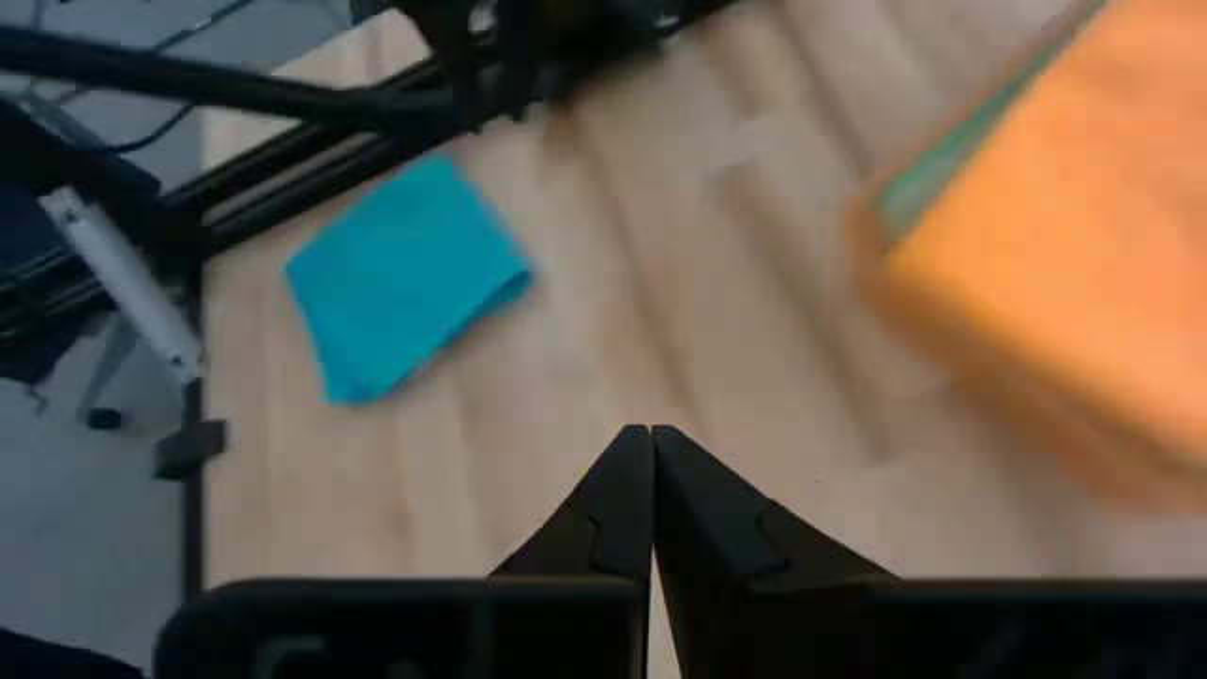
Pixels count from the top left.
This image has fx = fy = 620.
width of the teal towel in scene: 0.16 m.
